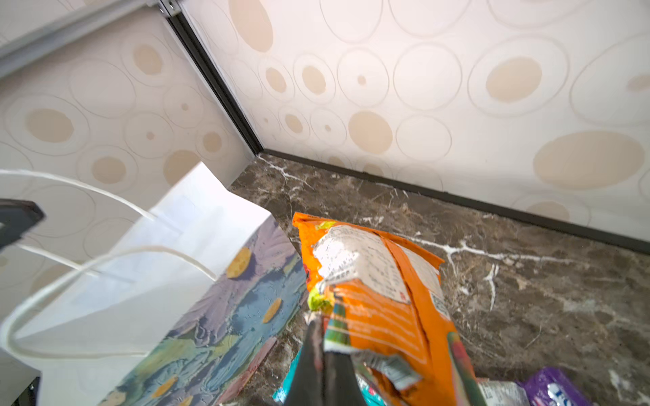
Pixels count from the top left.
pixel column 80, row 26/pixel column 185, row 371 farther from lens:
Pixel column 80, row 26
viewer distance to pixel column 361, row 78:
16.4in
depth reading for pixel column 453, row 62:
12.7in
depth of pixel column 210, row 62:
23.5in
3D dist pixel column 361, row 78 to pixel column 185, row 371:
18.0in
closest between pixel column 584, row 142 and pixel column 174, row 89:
Pixel column 584, row 142
